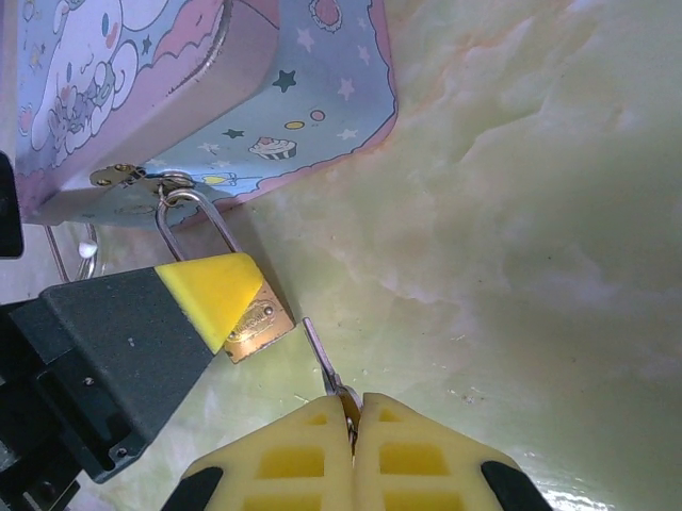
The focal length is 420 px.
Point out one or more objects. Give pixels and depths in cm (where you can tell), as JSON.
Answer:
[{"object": "key", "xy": [321, 359]}, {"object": "padlock", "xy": [258, 325], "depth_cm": 16.6}, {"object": "tin", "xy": [229, 100], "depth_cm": 11.0}]

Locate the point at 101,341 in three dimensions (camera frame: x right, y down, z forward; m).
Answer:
(-0.076, 0.027, 0.129)

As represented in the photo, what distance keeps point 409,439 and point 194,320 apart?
0.091 metres

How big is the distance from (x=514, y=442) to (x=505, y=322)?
0.112 feet

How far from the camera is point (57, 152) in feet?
0.531

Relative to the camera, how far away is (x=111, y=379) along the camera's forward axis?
12.9 centimetres

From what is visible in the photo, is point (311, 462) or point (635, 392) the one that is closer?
point (311, 462)

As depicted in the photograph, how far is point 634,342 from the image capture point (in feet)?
0.332

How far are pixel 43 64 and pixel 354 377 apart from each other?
0.191 metres

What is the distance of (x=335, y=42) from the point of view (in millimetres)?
122

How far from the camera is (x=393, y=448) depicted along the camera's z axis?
0.071 metres

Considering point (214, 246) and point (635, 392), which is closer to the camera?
point (635, 392)

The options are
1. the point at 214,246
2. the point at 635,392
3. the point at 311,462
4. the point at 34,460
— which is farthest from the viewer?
the point at 214,246

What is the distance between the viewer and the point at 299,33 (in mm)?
109

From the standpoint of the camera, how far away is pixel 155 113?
4.41 inches

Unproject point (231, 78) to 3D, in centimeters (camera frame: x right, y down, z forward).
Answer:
(-2.8, -4.4, 10.2)

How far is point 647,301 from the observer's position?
0.328ft

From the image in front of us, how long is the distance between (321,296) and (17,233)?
0.126 metres
